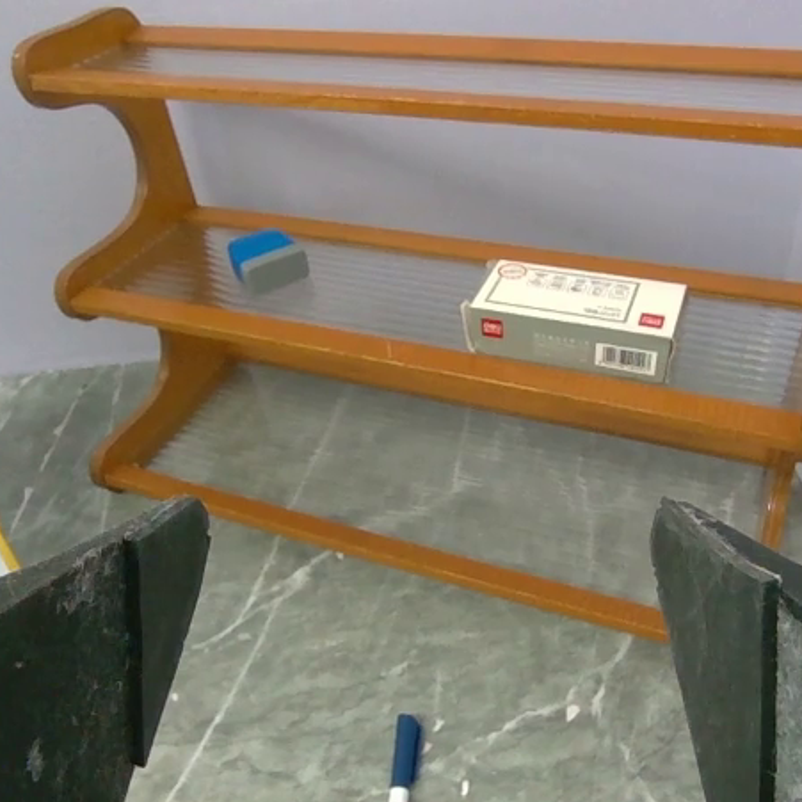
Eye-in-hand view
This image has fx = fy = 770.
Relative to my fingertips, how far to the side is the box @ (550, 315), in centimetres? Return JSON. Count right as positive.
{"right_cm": 5.5}

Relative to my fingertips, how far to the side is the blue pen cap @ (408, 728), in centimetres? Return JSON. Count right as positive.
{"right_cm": -2.2}

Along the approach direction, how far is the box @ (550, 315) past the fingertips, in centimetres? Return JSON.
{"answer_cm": 23.1}

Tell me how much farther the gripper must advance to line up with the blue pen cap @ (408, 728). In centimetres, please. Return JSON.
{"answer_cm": 6.7}

